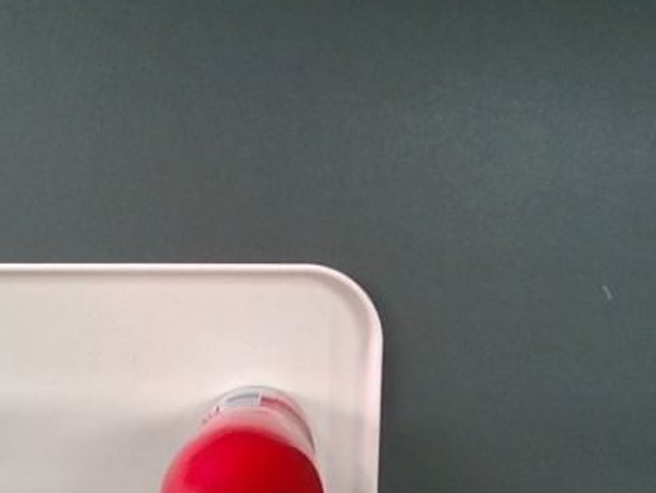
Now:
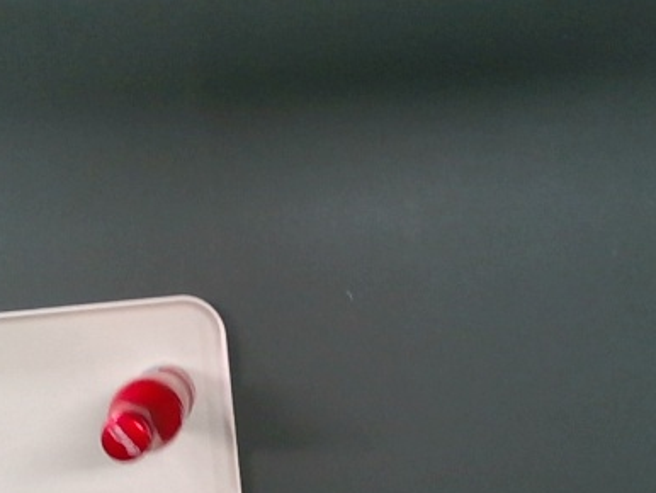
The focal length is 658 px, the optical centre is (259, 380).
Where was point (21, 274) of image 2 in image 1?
[17, 194]
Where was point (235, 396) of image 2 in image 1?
[383, 450]
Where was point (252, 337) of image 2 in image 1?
[423, 349]
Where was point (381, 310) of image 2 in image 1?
out of view
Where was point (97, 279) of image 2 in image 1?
[156, 217]
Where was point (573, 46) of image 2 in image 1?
out of view
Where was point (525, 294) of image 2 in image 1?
out of view
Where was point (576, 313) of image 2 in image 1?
out of view
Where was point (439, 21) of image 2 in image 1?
out of view
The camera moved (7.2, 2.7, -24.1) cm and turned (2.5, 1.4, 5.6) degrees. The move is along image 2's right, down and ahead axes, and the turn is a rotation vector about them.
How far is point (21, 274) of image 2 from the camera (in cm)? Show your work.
In image 1: (17, 194)
Lens distortion: small
Without the rotation = (17, 194) rotated by (-2.5, -1.4, -5.6) degrees = (-14, 248)
Shift in x = -14 − 21 = -35 px
Pixels from centre = -14 − 259 = -273 px
Depth = (focal length × move right − pixels from centre × move ahead) / shift = (658 × 7.2 − (-273) × (-24.1)) / (-35) = (4737.6 − 6579.3) / (-35) = -1841.7 / (-35) = 52.6 cm
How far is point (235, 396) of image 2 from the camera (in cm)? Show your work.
In image 1: (383, 450)
Lens distortion: small
Without the rotation = (383, 450) rotated by (-2.5, -1.4, -5.6) degrees = (375, 467)
Shift in x = 375 − 235 = 140 px
Pixels from centre = 375 − 259 = 116 px
Depth = (focal length × move right − pixels from centre × move ahead) / shift = (658 × 7.2 − 116 × (-24.1)) / 140 = (4737.6 − (-2795.6)) / 140 = 7533.2 / 140 = 53.8 cm
